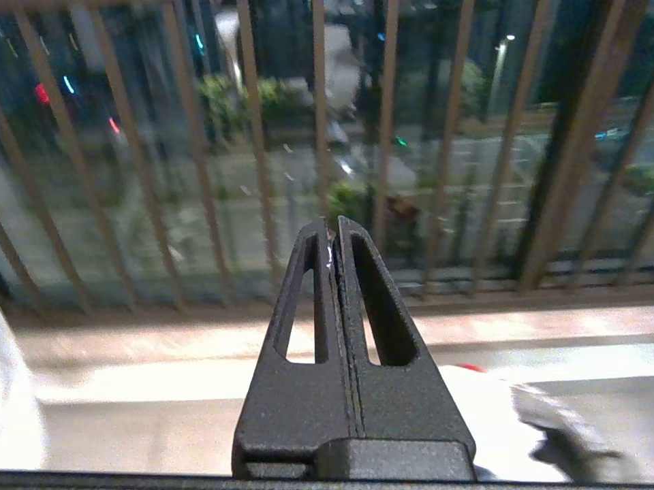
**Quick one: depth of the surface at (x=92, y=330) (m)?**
about 1.245 metres

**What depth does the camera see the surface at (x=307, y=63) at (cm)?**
about 86.3 centimetres

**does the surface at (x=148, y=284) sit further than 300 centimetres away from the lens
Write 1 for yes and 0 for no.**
0

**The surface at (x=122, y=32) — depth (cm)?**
about 80.2 centimetres

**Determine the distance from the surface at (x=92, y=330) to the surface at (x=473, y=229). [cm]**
about 108.8 centimetres

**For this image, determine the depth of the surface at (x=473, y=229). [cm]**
about 112.9 centimetres

